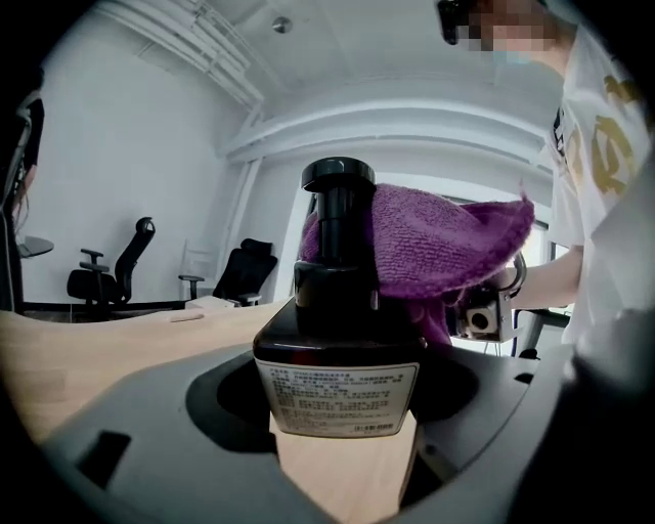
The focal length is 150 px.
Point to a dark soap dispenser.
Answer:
(337,329)

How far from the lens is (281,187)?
5.080ft

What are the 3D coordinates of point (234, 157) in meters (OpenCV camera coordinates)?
(-1.222, -1.319, 1.521)

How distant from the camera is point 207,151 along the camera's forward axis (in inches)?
50.97

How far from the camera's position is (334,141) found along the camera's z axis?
1183 mm

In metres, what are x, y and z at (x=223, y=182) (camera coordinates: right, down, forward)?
(-1.397, -1.026, 1.612)

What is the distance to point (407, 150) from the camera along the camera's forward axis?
40.86 inches

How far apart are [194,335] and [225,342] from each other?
0.087m

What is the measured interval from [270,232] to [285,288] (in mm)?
608

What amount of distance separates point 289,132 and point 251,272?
1.361 metres

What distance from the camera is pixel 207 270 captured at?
1.666 m

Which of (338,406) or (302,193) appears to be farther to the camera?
(302,193)

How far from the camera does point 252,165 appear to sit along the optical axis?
4.999ft

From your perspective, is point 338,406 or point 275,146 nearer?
point 338,406

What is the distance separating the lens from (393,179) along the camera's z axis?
3.891 ft

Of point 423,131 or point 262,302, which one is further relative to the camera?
point 262,302

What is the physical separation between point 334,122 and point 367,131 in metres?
0.282

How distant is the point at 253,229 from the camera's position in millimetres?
1688
